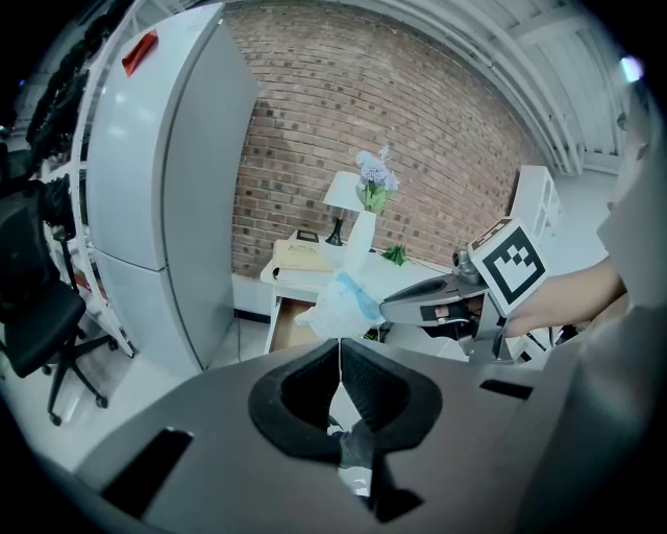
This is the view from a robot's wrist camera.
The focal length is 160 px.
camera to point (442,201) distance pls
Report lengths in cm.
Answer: 94.3
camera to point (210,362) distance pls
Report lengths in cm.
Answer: 68.4
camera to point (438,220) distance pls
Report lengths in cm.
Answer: 99.8
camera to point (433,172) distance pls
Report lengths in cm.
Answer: 85.6
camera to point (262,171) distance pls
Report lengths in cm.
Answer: 76.5
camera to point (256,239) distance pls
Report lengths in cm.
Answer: 91.9
